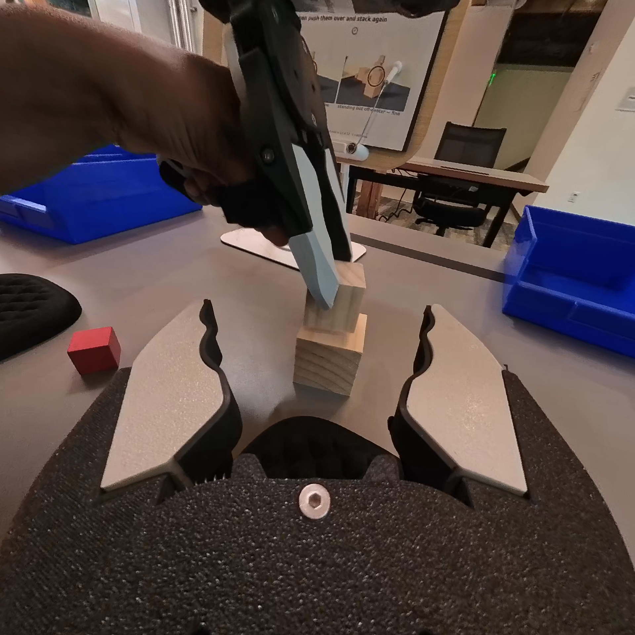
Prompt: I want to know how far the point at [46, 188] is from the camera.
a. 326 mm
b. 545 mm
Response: a

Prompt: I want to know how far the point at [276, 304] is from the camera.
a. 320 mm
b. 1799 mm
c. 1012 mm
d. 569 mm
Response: a

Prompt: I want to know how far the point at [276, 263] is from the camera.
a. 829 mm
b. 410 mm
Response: b

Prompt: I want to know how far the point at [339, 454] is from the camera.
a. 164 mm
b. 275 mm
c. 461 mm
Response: a

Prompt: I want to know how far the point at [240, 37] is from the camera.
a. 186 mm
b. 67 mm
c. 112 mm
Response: c

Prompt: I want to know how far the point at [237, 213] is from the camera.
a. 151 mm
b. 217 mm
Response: a

